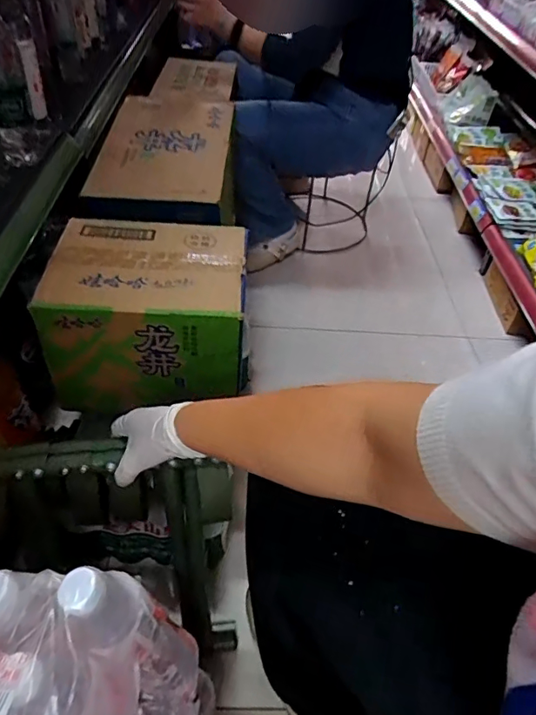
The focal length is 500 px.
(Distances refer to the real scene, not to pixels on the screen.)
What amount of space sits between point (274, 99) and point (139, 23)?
0.467m

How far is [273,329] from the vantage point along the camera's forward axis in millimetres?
1249

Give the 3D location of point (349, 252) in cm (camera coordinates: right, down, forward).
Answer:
(24.9, -32.3, 153.6)

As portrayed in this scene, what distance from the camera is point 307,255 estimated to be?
151.3 cm

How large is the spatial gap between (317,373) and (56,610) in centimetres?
96.7

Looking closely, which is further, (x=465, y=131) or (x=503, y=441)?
(x=465, y=131)

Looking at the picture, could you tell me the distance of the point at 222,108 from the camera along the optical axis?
0.925 m

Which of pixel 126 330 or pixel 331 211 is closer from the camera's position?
pixel 126 330

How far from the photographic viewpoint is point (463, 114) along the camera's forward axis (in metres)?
1.988

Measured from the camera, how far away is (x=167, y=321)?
0.643m

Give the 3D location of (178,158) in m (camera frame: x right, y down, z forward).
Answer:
(-0.151, -0.336, 0.844)

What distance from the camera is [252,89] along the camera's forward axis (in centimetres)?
120.1

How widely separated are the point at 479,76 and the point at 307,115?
1449 millimetres

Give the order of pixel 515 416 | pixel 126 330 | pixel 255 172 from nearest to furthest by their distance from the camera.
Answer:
1. pixel 515 416
2. pixel 126 330
3. pixel 255 172

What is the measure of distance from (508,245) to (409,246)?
0.872ft

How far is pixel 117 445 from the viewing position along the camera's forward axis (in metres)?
0.589

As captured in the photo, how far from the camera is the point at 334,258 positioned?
1.544 meters

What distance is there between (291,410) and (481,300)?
3.977ft

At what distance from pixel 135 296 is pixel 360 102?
80.1 centimetres

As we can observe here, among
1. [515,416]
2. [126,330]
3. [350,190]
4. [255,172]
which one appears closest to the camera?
[515,416]

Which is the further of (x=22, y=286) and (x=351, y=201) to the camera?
(x=351, y=201)

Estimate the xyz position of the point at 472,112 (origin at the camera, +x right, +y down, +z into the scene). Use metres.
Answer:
(0.825, -0.990, 2.021)

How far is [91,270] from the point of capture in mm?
659
